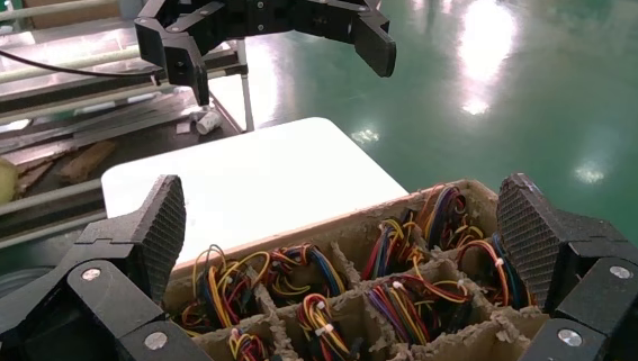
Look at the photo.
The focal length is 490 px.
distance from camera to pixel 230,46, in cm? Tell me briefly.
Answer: The distance from the camera to pixel 230,46 is 146.5 cm.
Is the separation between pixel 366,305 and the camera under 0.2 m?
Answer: nope
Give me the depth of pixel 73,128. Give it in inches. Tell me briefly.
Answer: The depth of pixel 73,128 is 72.7 in.
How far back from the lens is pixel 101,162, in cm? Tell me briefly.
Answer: The camera is separated from pixel 101,162 by 165.4 cm.
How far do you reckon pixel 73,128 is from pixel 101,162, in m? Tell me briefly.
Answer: The distance separating pixel 73,128 and pixel 101,162 is roughly 0.308 m.
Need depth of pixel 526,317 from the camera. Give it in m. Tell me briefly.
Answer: Relative to the camera, pixel 526,317 sits at a depth of 0.450 m.
